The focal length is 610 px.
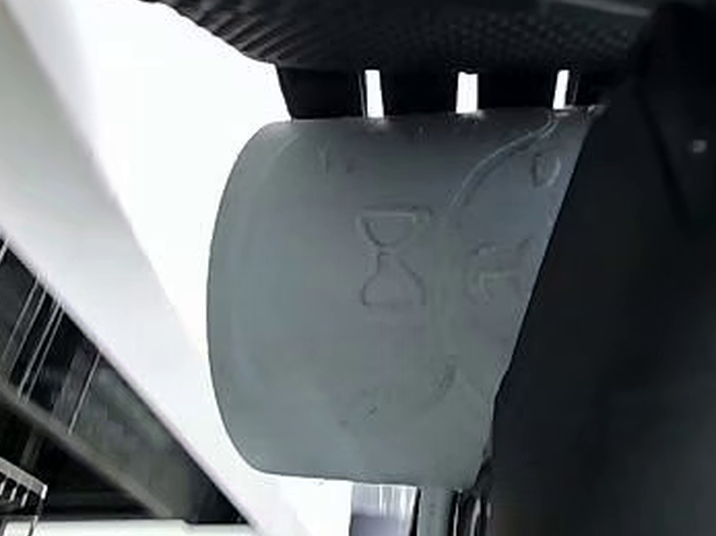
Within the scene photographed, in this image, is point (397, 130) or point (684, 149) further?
point (397, 130)

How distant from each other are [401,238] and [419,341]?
0.052 feet

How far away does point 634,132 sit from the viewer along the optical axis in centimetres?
4.6

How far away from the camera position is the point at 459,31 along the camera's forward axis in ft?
0.23

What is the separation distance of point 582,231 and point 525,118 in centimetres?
4.3

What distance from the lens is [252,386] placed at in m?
0.10

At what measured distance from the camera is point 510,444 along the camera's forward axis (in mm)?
63

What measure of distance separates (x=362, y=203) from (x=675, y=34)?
0.06 m

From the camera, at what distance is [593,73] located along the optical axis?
0.280 feet

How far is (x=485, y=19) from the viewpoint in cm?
6.6

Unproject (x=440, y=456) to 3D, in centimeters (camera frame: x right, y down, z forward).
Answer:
(1.3, 2.9, 9.3)

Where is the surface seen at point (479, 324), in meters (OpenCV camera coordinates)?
(0.018, 0.008, 0.087)

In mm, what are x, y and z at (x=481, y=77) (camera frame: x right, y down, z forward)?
(20, -31, 96)

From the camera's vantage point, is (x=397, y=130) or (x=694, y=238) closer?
(x=694, y=238)

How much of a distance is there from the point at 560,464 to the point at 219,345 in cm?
6.3

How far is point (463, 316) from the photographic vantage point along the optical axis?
8.8 centimetres

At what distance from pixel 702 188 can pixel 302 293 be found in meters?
0.07

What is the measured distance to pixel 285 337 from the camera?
9.9 centimetres

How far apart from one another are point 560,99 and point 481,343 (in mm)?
45

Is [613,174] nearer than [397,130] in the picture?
Yes

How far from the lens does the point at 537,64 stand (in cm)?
7.7
